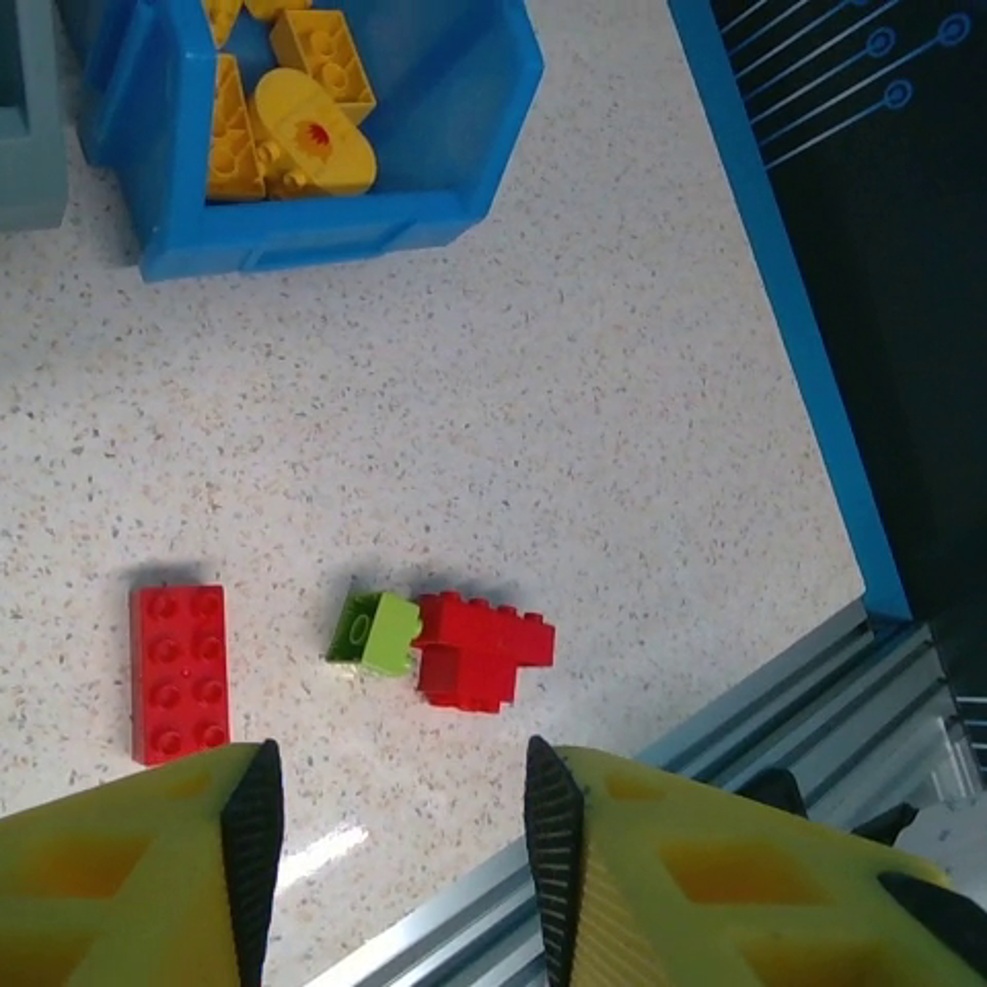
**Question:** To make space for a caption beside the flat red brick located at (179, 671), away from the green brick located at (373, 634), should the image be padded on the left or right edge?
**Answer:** Left.

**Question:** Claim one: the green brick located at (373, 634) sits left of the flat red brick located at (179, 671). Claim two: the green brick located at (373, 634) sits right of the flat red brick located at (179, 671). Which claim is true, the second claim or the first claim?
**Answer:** The second claim.

